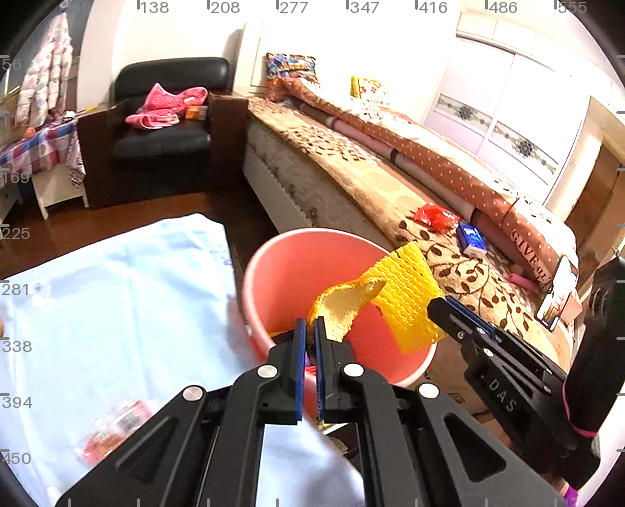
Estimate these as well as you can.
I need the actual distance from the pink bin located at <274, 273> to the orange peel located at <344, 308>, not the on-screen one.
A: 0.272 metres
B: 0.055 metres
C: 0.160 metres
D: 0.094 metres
C
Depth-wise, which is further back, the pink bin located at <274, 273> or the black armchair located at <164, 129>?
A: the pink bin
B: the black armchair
B
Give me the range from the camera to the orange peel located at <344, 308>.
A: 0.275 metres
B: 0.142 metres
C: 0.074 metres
B
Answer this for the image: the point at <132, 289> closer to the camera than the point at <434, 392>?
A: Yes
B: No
B
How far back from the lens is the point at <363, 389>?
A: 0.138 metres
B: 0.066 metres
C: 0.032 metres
B
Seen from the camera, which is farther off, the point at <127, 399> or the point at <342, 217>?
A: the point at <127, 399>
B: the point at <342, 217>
B
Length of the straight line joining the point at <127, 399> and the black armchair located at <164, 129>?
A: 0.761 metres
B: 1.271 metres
B
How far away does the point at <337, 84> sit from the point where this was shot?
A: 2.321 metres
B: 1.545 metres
B
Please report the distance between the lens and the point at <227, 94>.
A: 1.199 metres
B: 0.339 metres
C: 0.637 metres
A
